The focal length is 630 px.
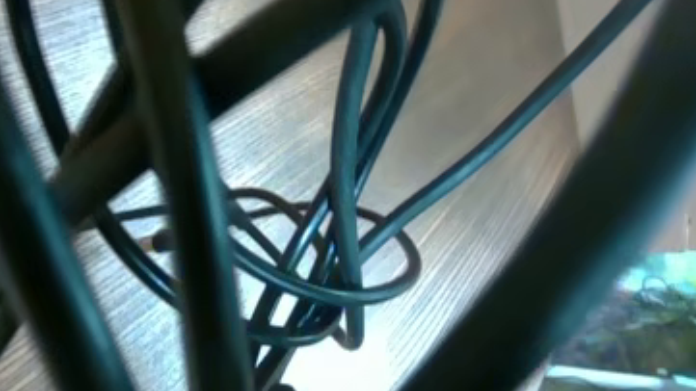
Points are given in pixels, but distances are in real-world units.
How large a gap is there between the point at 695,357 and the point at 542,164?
5.878ft

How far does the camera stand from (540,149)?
740 millimetres

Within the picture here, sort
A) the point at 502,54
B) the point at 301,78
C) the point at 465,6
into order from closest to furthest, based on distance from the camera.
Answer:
1. the point at 301,78
2. the point at 465,6
3. the point at 502,54

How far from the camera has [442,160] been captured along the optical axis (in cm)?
52.4

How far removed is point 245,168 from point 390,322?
17.8 cm

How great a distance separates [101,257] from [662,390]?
2.210 meters

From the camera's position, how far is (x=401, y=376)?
0.457 metres

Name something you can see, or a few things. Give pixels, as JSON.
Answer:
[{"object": "cords", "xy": [209, 153]}]

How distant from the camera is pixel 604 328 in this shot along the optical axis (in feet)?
8.555

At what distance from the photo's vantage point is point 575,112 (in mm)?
869

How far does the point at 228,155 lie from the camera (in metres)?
0.312

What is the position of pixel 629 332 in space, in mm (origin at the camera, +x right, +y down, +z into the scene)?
(1035, 513, 2527)

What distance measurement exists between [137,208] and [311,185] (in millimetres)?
134

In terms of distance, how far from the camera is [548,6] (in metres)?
0.784

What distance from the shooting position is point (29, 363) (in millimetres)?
216

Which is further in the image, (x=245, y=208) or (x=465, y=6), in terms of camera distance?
(x=465, y=6)

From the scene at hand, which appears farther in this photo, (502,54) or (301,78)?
(502,54)

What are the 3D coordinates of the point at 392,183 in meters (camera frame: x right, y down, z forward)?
(0.029, -0.008, 0.452)
